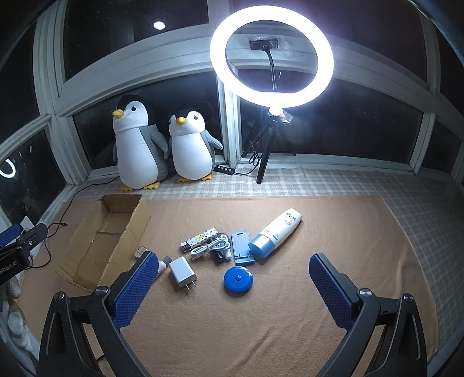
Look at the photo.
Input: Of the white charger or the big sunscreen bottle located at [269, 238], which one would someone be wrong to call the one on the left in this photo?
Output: the big sunscreen bottle
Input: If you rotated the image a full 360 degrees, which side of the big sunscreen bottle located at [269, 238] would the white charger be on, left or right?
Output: left
